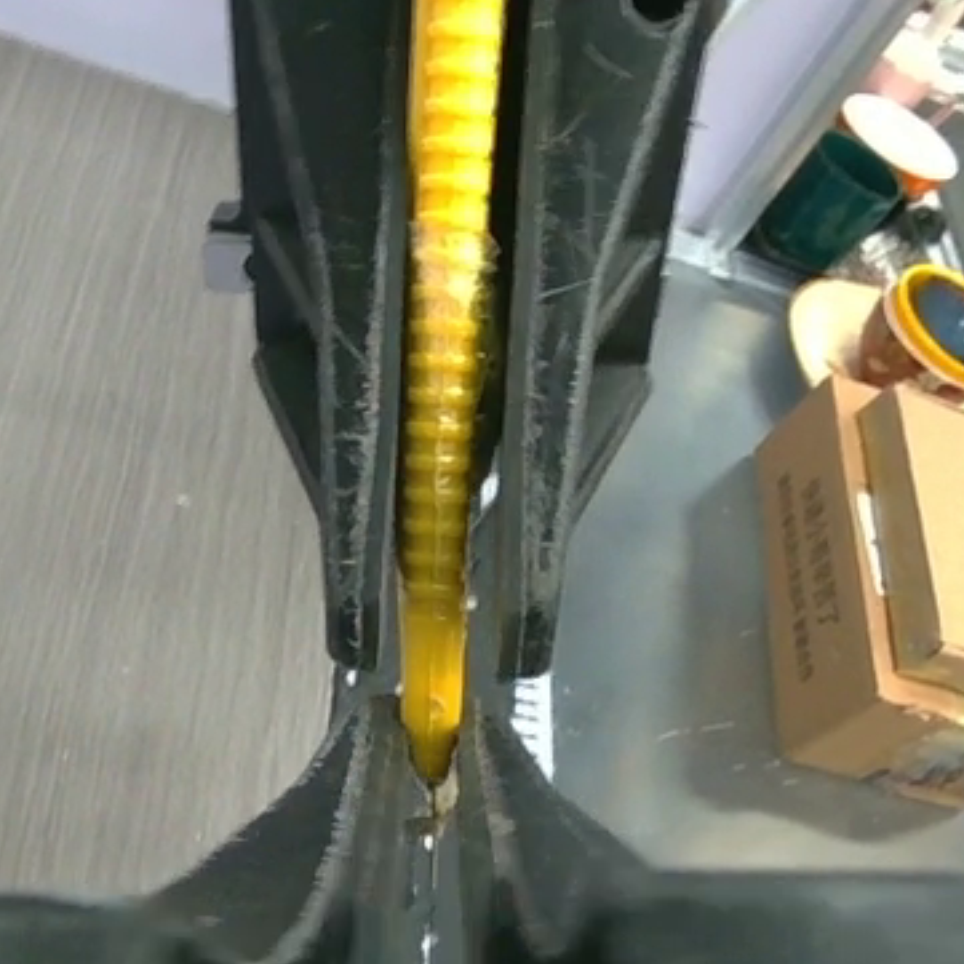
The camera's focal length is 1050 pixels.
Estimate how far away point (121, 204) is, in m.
0.694
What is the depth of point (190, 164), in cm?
73.8
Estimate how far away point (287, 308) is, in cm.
17.4
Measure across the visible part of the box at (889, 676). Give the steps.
Physical span ≈ 28.1 cm
Edges: (759, 450), (963, 804)
Span in the image = sqrt((963 - 759)^2 + (804 - 450)^2) = 409 px
